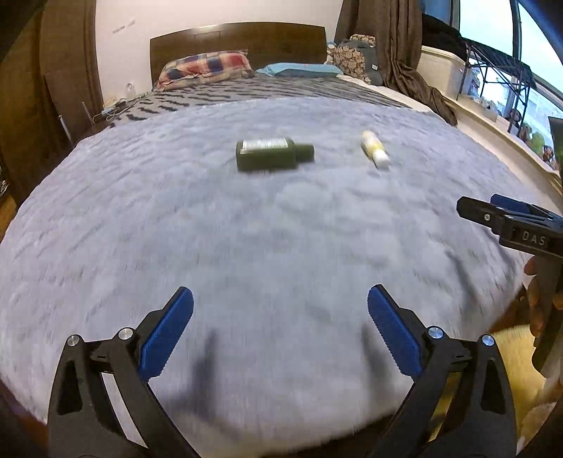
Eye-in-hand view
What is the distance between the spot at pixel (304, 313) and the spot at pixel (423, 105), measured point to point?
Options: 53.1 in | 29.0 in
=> 53.1 in
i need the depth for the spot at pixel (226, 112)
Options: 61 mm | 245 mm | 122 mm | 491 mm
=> 491 mm
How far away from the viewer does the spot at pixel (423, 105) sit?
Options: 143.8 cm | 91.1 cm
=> 91.1 cm
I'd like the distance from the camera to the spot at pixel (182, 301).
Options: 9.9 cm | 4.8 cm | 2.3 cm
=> 9.9 cm
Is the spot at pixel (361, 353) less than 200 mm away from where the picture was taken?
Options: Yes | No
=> Yes
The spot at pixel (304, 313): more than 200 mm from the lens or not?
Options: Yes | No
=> No
